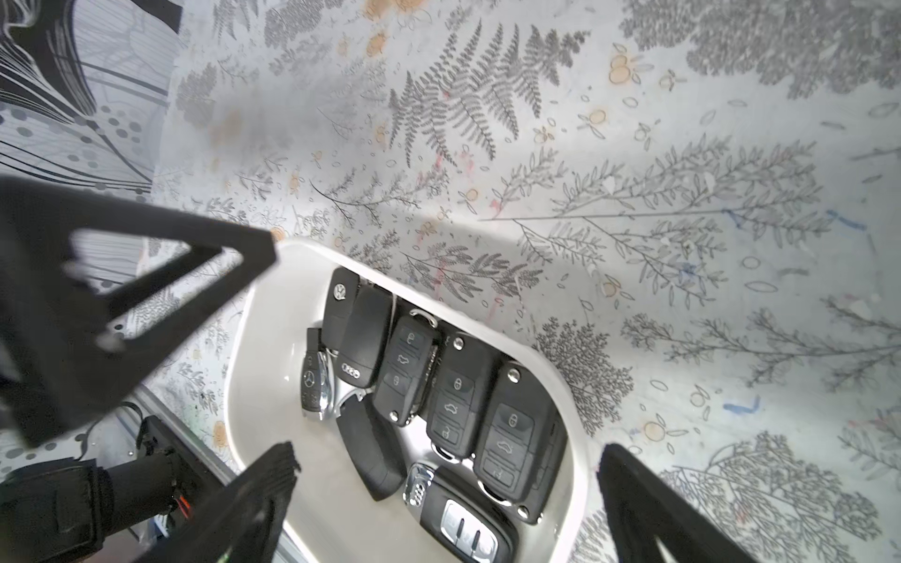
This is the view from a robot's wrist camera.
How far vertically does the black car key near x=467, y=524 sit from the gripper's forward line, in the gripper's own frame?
0.123m down
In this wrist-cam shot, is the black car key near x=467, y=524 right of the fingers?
Yes
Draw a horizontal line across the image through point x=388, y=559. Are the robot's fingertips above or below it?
Above
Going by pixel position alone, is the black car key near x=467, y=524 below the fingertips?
Yes
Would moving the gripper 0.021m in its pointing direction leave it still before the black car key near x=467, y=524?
Yes
